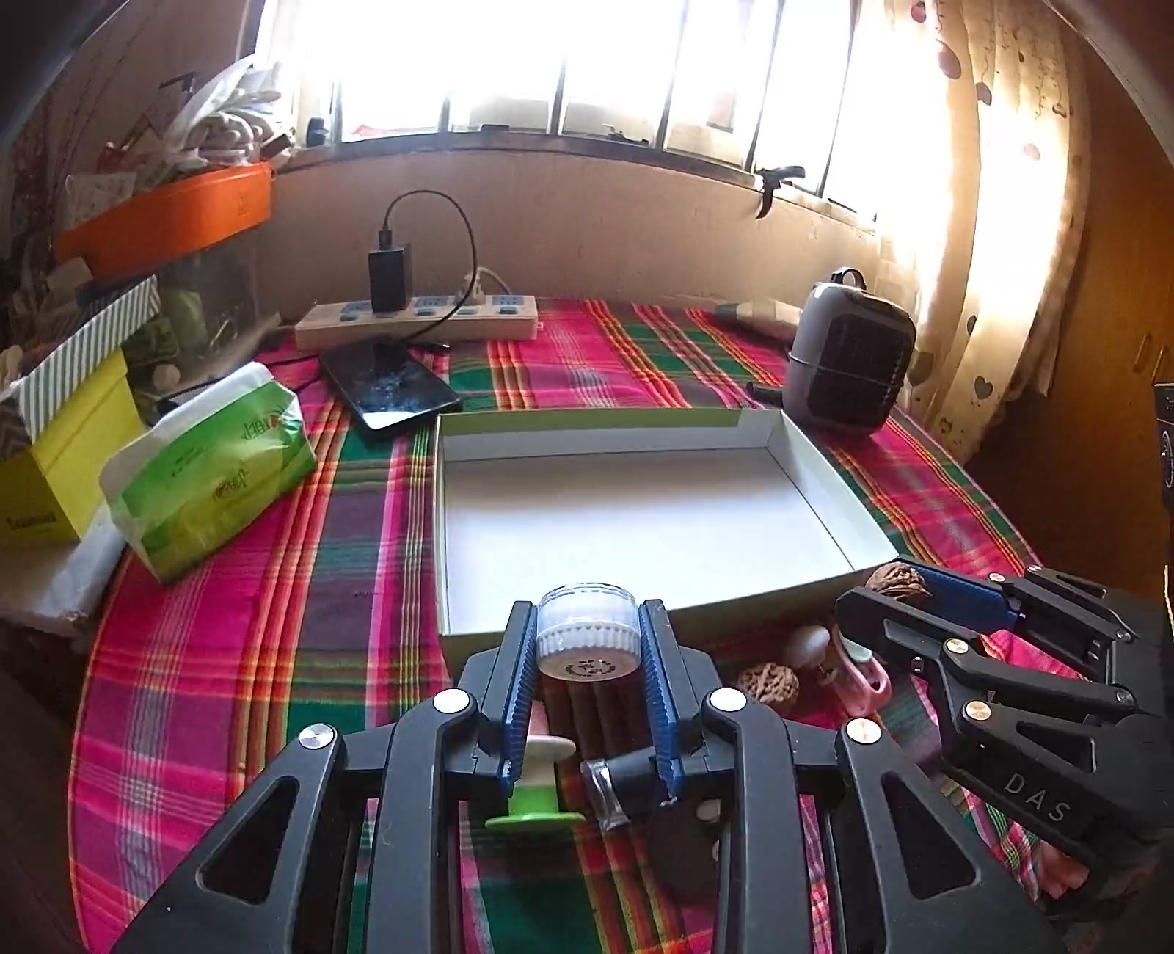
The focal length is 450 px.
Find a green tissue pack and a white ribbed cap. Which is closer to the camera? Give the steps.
Green tissue pack: at (205, 472), depth ≈ 18.7 cm
White ribbed cap: at (588, 627), depth ≈ 10.2 cm
Compare the depths: 10.2 < 18.7
Closer: white ribbed cap
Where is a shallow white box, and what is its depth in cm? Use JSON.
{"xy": [719, 514], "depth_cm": 26.7}
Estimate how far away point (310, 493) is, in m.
0.238
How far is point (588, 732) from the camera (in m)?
0.164
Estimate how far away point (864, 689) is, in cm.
16.6
